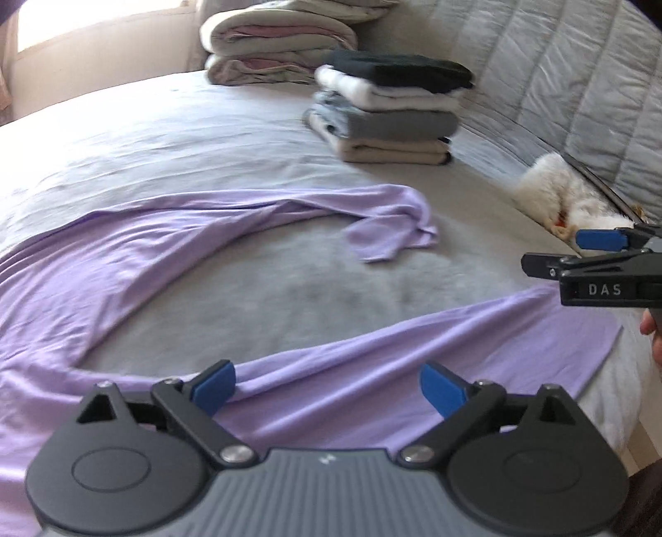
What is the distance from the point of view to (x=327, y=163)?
38.1 centimetres

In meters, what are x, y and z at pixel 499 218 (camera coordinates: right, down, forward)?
(0.226, -0.095, 0.352)

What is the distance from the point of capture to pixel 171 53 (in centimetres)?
153.4

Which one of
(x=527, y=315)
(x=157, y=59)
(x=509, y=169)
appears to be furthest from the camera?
(x=157, y=59)

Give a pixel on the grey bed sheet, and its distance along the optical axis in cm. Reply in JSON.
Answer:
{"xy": [166, 136], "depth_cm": 40.4}

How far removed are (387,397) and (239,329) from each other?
95 mm

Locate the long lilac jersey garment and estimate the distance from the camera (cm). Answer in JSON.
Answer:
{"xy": [166, 256], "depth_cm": 19.7}

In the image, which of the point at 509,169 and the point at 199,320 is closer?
the point at 199,320

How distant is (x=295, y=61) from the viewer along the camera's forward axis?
0.809 meters

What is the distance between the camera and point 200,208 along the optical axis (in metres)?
0.269

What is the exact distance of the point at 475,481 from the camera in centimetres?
4.7

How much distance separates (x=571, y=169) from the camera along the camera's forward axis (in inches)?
14.37

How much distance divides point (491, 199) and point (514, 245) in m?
0.119

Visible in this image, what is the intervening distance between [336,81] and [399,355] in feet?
1.271

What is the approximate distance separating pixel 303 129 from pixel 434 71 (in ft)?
0.780

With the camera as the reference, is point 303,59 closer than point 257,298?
No

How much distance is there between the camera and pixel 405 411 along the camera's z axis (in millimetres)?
157

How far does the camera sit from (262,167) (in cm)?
34.6

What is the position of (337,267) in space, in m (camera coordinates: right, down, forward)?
(0.008, -0.018, 0.232)
